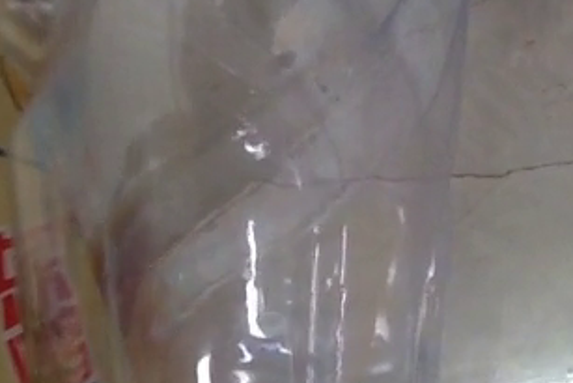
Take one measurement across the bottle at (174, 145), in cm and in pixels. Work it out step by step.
Physical span ≈ 7.0 cm
Edges: (13, 145), (450, 145)
Span in pixels = 450 − 13 = 437 px
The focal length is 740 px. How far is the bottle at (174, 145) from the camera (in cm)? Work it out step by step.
Depth = focal length × physical span ÷ span in pixels = 740 × 7.0 ÷ 437 = 11.9 cm
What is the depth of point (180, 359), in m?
0.142
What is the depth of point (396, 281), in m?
0.123
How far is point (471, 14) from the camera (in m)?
0.106
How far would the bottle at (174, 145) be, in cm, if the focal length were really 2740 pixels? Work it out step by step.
Depth = focal length × physical span ÷ span in pixels = 2740 × 7.0 ÷ 437 = 43.9 cm
